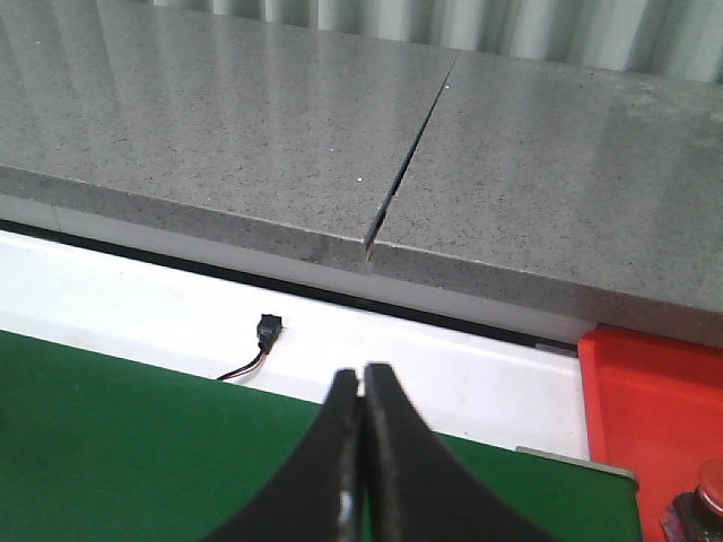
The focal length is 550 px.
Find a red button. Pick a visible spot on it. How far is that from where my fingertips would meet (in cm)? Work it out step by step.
Where the fingertips would meet: at (372, 410), depth ≈ 11.7 cm
Red button: at (712, 471), depth ≈ 36.5 cm
Forward = object depth - fingertip depth = 36.5 - 11.7 = 24.8 cm
Right of the fingertips ≈ 22.8 cm
Down from the fingertips ≈ 10.7 cm
Total distance = √(forward² + right² + down²) = √(24.8² + 22.8² + 10.7²) = 35.3 cm
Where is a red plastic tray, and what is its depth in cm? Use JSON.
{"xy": [653, 388], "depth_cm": 51.4}
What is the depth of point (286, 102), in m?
0.759
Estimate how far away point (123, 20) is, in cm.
101.1
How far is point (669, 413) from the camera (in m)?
0.494
